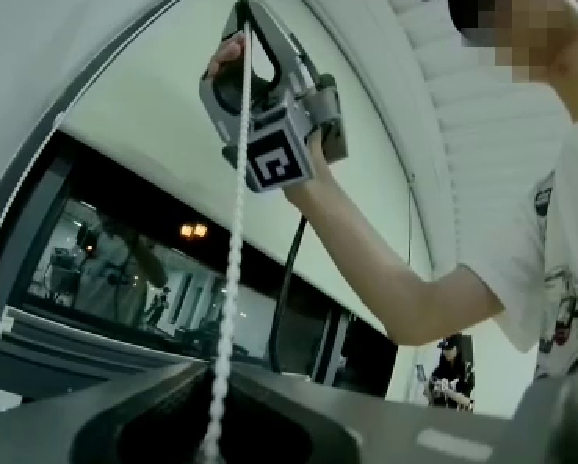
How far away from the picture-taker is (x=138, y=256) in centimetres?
31.3

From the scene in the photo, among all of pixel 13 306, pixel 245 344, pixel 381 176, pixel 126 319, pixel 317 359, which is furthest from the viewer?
pixel 381 176

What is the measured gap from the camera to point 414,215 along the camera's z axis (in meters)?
1.83

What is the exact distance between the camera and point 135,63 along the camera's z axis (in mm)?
246

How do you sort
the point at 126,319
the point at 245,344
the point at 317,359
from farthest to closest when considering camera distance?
1. the point at 317,359
2. the point at 245,344
3. the point at 126,319

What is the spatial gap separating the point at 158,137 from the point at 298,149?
0.20m

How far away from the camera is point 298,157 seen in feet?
0.65

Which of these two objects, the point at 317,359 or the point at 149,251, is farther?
the point at 317,359

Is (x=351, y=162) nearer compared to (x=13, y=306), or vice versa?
(x=13, y=306)

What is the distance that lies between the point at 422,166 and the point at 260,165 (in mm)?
1771

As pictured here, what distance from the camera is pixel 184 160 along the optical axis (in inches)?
11.72

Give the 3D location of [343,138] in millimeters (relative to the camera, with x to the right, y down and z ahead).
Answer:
(66, -107, 279)

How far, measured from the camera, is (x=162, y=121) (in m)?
0.27

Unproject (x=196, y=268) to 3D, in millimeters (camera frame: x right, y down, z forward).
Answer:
(-161, 65, 393)

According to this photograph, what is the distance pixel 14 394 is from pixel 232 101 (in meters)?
0.44

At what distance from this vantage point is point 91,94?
0.641 ft

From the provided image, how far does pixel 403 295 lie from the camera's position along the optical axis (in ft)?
0.96

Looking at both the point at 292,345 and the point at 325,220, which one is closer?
the point at 325,220

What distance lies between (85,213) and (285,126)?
0.29 meters

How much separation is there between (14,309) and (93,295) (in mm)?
111

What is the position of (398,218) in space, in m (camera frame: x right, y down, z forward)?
(0.599, -0.075, 1.332)

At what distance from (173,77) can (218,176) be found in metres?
0.17

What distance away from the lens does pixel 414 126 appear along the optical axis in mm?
1393
